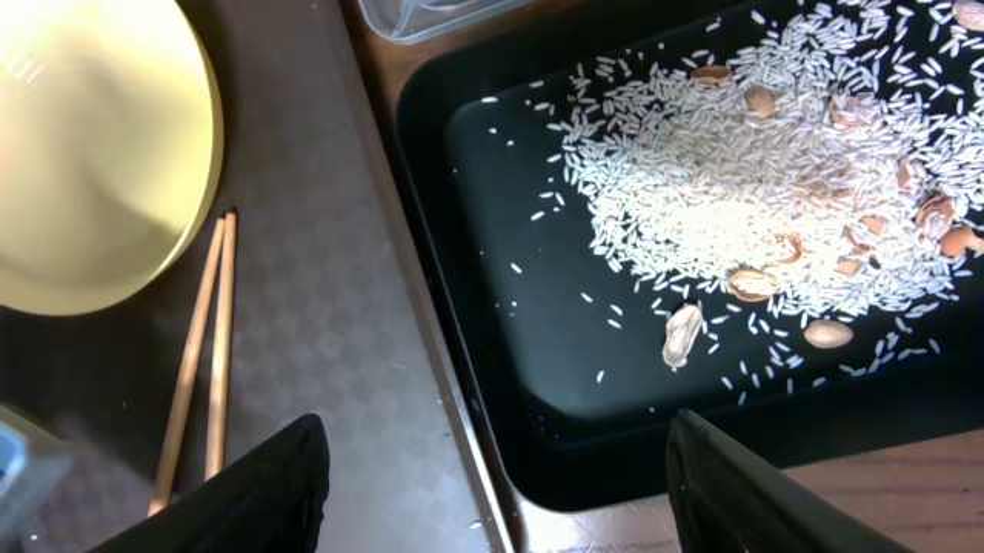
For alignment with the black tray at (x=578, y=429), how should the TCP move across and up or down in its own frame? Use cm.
4cm right; 9cm down.
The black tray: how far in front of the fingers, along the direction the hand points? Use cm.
11cm.
